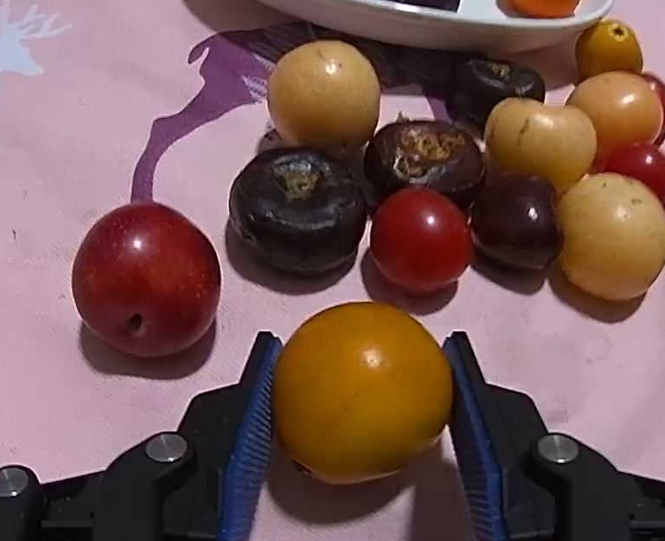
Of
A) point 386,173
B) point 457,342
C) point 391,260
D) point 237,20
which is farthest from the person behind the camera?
point 237,20

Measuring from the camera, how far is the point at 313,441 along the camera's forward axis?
98 mm

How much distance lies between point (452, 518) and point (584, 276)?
8.4 centimetres

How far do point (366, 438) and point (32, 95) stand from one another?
0.655 ft

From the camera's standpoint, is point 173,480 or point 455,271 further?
point 455,271

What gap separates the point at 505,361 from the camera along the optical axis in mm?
148

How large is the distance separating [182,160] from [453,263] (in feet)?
0.339

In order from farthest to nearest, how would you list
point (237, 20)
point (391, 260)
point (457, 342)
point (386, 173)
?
1. point (237, 20)
2. point (386, 173)
3. point (391, 260)
4. point (457, 342)

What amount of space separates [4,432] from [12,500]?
66 mm

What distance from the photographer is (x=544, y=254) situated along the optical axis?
0.503 feet

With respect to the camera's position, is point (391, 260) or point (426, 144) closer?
point (391, 260)

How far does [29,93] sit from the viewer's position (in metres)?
0.197

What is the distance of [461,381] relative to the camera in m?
0.103

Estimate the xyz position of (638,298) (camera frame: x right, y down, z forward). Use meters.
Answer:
(0.106, 0.012, 0.163)

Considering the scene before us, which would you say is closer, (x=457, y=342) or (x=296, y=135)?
(x=457, y=342)

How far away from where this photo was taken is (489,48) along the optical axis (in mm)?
213

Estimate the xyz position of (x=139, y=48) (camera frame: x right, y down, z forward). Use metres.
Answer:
(-0.092, -0.102, 0.223)

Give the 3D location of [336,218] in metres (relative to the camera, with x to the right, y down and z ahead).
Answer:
(0.001, -0.014, 0.148)

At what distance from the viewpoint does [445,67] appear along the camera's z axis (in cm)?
23.1

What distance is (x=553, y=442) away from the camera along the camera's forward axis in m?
0.078

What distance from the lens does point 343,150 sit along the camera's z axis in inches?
6.78

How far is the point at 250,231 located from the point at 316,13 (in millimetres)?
113

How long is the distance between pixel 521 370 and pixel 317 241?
0.228 feet
